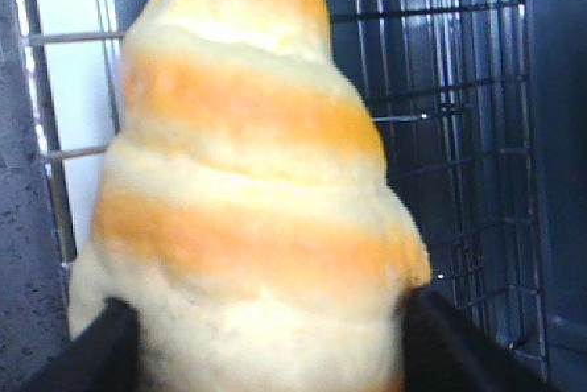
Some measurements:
### Estimate the vertical offset, in the gripper's frame, from the end-effector axis to the bread at pixel (260, 243). Report lengths in millimetres.
Jog 24 mm up.

